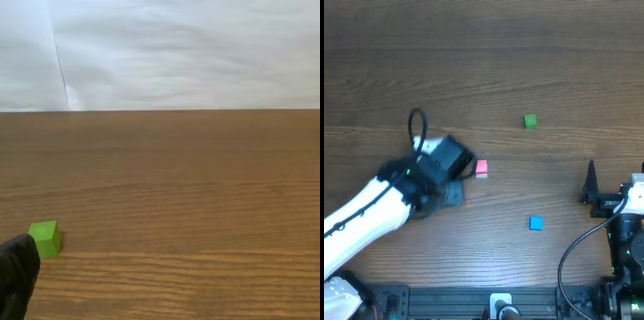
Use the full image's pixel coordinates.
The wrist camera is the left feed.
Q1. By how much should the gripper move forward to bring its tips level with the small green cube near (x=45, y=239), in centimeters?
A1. Around 12.4 cm forward.

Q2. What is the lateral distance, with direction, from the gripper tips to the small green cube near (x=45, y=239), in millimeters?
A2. 145 mm to the left, roughly.

